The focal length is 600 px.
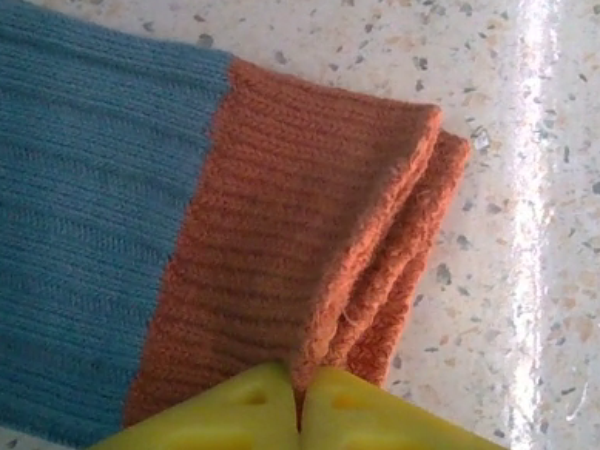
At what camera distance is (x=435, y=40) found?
0.128 meters

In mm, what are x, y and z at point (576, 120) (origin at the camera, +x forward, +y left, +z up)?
(131, -61, 23)

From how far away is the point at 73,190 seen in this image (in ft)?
0.358

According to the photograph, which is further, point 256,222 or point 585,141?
point 585,141

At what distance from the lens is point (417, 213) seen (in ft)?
0.358

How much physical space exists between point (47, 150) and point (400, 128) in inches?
2.57

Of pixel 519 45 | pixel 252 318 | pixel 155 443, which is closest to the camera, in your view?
pixel 155 443

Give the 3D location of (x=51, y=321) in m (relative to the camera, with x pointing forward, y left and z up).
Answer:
(0.107, 0.044, -0.017)

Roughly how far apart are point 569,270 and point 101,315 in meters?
0.097

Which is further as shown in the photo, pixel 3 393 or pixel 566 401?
pixel 566 401

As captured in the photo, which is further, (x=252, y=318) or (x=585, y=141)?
(x=585, y=141)

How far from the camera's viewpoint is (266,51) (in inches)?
4.94

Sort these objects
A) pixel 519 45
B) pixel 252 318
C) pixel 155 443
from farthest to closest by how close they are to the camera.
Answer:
pixel 519 45
pixel 252 318
pixel 155 443

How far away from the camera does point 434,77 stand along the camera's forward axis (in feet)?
0.421

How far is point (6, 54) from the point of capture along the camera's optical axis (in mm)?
110

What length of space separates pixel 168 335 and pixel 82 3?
0.234 feet

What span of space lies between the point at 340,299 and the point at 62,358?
51 millimetres

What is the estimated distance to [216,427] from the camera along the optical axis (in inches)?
2.88

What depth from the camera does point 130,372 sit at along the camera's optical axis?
0.107m

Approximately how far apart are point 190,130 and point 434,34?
5.7 centimetres

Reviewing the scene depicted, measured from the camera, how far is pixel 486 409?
0.425 feet

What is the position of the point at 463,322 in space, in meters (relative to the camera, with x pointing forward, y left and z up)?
(0.129, -0.035, -0.021)

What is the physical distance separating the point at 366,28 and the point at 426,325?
0.065 meters
